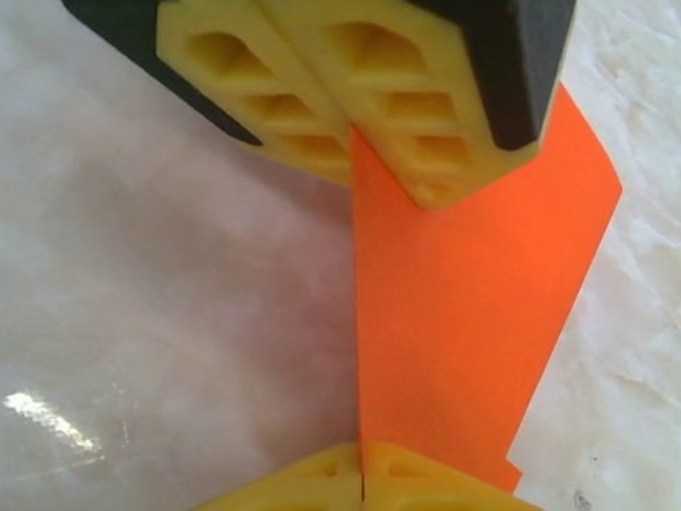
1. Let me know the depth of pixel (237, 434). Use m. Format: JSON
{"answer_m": 0.120}
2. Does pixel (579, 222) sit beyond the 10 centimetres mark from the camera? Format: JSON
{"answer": true}
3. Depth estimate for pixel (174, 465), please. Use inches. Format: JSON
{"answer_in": 4.5}
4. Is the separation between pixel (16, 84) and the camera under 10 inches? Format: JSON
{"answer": true}
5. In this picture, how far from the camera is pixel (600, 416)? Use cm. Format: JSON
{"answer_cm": 16.1}
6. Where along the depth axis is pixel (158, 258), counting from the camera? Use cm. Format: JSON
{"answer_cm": 12.9}
